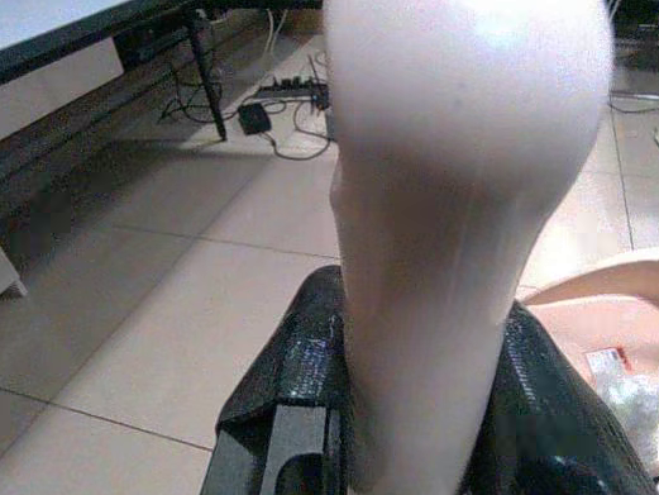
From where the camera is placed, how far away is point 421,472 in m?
0.07

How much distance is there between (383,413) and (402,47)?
0.04 m

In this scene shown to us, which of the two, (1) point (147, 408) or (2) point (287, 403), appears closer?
(2) point (287, 403)

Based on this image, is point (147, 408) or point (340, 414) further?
point (147, 408)

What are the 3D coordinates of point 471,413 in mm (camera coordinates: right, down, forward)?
(18, 21, 63)

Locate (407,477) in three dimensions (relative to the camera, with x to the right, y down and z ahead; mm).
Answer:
(10, 31, 67)

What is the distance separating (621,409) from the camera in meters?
0.54

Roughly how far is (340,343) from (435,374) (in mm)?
12

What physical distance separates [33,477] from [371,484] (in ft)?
3.20

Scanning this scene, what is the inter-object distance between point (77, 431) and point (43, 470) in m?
0.07

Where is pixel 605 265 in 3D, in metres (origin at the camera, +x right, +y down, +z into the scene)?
(0.319, 0.021, 0.579)

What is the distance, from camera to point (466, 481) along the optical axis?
73 mm

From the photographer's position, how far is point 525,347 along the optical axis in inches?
2.57

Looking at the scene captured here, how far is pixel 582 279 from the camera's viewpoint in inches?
23.54

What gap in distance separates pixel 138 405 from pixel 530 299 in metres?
0.69

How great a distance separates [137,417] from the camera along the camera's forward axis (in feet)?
2.99

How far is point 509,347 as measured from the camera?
66 mm

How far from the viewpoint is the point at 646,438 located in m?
0.52

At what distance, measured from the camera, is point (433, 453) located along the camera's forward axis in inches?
2.54

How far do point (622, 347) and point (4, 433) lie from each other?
98.1cm
